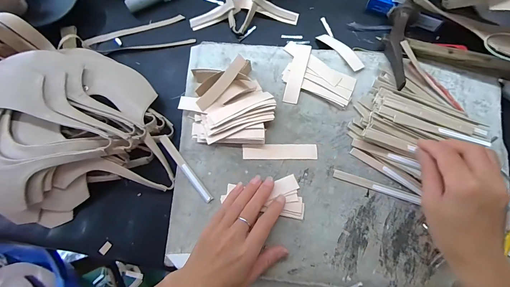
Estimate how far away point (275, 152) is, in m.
0.357
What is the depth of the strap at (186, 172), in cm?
35.7
